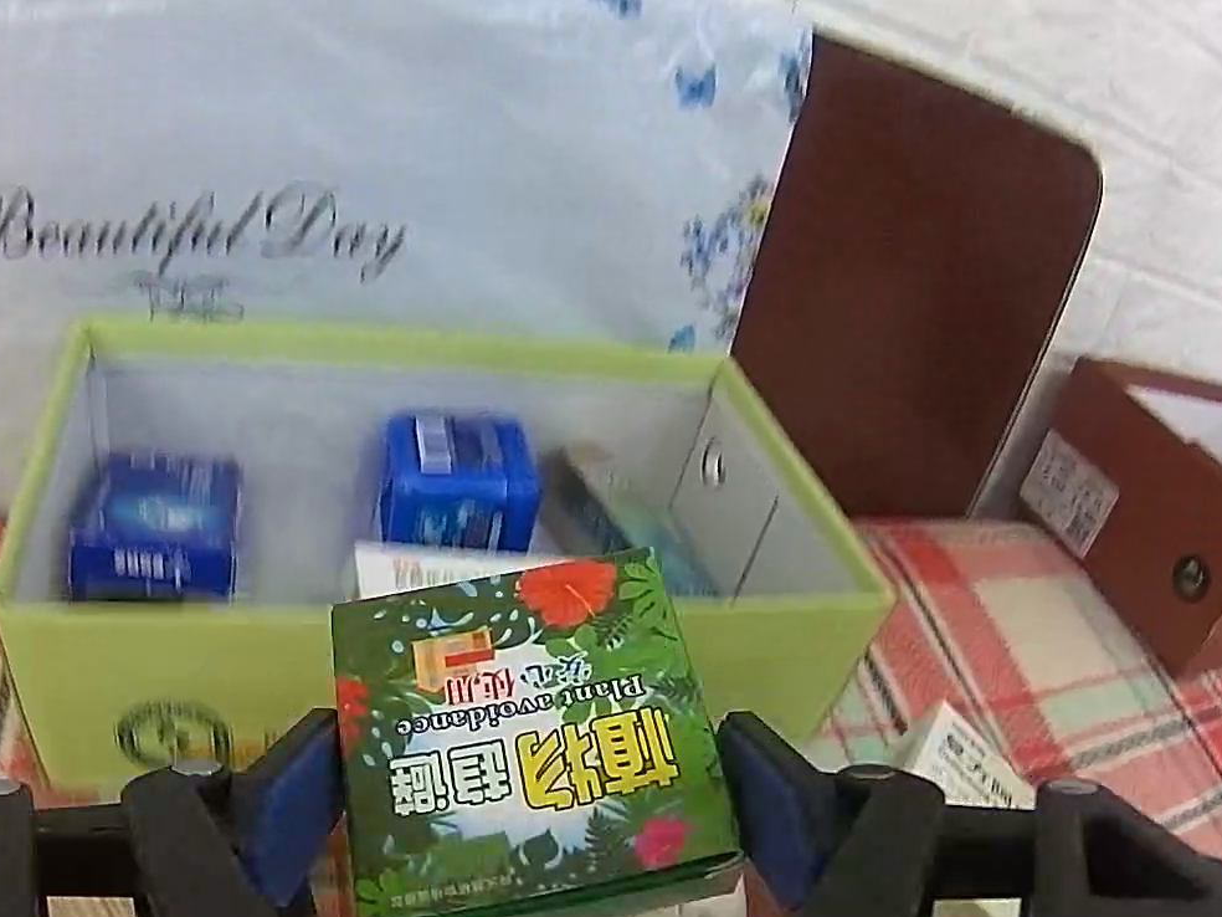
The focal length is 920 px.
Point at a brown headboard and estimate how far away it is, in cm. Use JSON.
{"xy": [920, 254], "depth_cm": 40.7}
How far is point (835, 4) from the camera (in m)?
0.346
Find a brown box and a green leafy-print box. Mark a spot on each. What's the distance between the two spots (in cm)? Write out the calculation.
Brown box: pixel (1217, 528), depth ≈ 39.7 cm
Green leafy-print box: pixel (528, 741), depth ≈ 13.3 cm
Difference in the image plane ≈ 37.0 cm
Depth difference = 39.7 − 13.3 = 26.4 cm
Total distance = √(difference in the image plane² + depth difference²) = √(37.0² + 26.4²) = 45.5 cm
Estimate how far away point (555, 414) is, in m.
0.400
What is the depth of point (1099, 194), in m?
0.413
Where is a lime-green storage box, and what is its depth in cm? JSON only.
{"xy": [121, 691], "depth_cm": 23.4}
